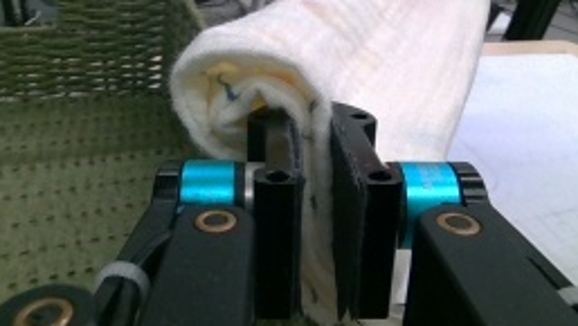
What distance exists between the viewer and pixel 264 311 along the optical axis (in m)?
0.09

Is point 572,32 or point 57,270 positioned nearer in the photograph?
point 57,270

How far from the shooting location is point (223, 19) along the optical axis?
7.092ft

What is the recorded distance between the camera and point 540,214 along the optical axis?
1.345ft

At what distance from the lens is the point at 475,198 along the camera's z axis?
3.23 inches

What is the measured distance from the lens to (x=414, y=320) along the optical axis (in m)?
0.08

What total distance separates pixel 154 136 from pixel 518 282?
0.36m

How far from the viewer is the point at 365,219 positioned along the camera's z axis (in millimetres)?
80

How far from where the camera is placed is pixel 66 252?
28.9cm

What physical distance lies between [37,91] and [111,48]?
0.07 metres

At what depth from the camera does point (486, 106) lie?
21.23 inches

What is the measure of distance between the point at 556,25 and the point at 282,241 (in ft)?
10.60

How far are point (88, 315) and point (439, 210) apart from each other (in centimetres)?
5.0

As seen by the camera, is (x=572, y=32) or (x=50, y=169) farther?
(x=572, y=32)

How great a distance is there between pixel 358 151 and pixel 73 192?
0.29 metres

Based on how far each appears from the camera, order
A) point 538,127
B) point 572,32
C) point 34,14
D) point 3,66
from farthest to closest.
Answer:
point 572,32, point 34,14, point 538,127, point 3,66

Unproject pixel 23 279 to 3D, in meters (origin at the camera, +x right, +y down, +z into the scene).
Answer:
(-0.149, 0.066, 0.270)

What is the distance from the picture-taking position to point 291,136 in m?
0.10

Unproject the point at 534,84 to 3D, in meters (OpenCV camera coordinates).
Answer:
(0.299, -0.097, 0.609)

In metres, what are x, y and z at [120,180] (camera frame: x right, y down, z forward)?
(-0.121, 0.013, 0.344)

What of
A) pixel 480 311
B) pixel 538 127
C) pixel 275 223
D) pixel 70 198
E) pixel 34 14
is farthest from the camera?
pixel 34 14

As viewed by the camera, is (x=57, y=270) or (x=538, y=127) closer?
(x=57, y=270)

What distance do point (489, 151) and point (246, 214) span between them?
443 millimetres
